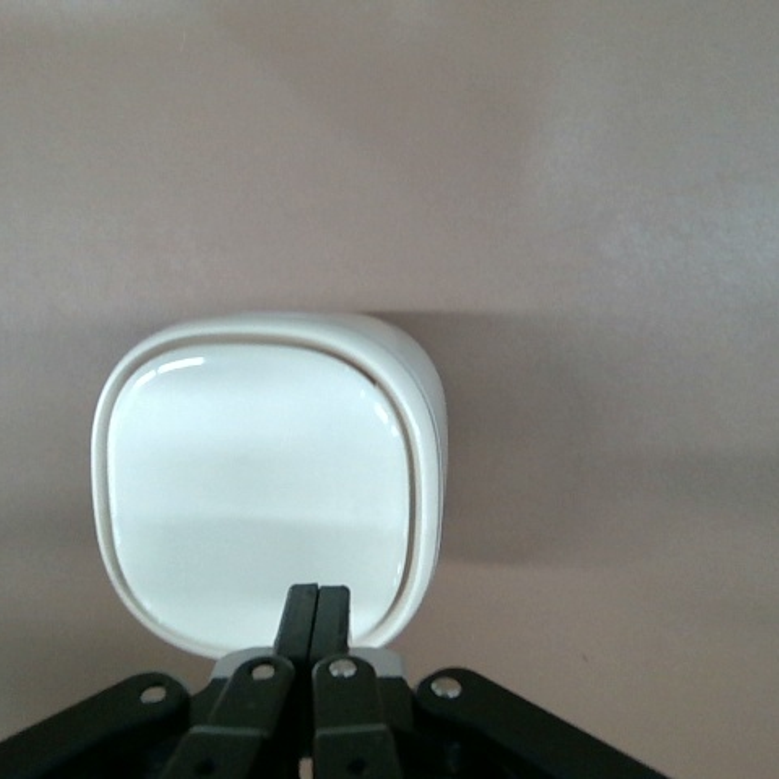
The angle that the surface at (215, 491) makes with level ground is 2 deg.
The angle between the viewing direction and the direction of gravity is 12 deg.
